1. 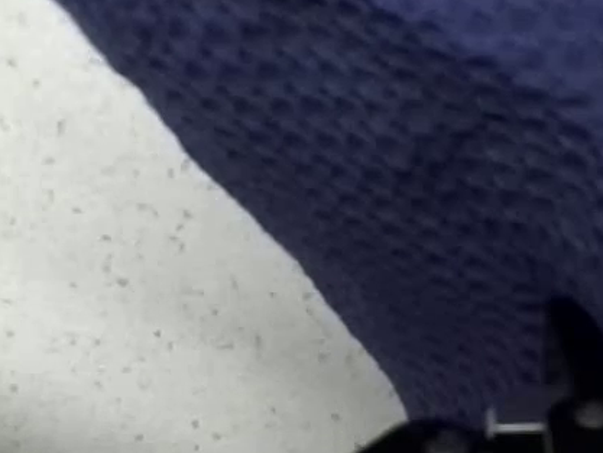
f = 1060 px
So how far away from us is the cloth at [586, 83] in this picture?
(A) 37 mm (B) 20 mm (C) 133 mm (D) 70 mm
(C) 133 mm
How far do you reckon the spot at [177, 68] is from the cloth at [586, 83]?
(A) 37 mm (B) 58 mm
(B) 58 mm
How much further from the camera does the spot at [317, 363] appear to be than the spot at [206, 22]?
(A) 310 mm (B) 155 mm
(B) 155 mm
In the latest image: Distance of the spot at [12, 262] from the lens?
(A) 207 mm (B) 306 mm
(B) 306 mm
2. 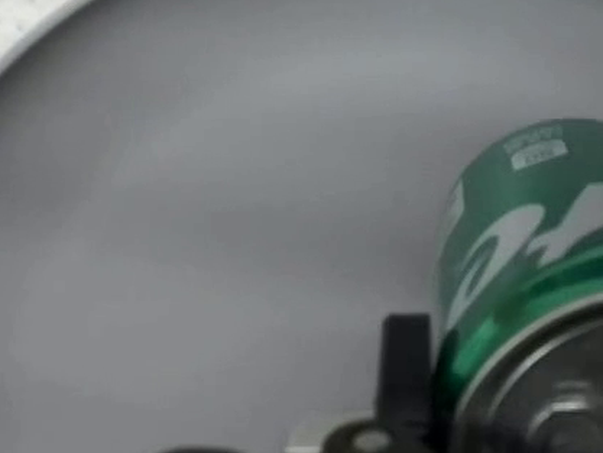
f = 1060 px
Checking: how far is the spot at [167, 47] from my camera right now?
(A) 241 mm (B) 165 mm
(A) 241 mm
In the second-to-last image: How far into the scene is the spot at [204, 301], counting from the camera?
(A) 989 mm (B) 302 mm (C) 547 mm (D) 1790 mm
(B) 302 mm
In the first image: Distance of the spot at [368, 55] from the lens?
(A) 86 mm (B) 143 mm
(B) 143 mm
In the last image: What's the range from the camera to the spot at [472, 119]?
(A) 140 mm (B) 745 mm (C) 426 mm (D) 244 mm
(D) 244 mm
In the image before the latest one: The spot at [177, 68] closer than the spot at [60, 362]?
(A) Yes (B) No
(A) Yes
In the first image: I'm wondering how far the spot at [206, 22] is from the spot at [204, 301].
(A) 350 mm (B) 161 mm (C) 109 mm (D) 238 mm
(B) 161 mm
